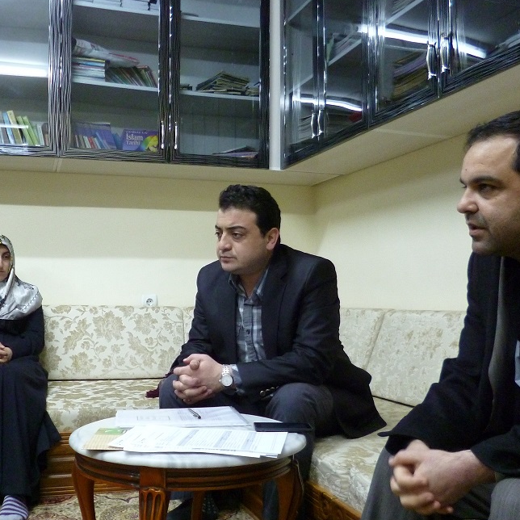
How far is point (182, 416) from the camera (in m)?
1.570
